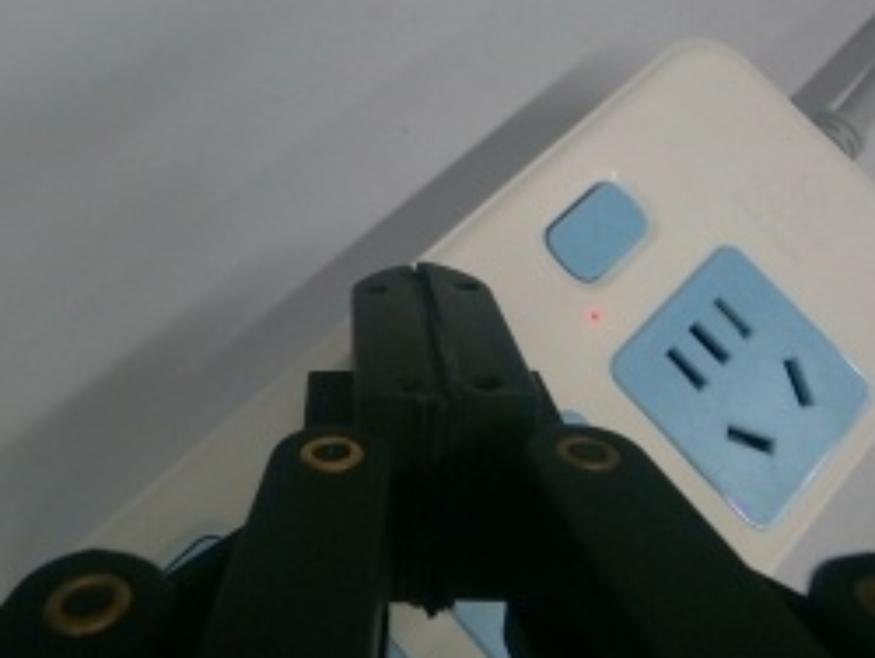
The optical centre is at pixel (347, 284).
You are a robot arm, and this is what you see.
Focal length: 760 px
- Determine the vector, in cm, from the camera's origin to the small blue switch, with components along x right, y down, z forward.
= (4.1, -0.8, 12.5)
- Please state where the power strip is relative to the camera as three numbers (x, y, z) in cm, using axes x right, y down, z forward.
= (6.3, 0.2, 12.5)
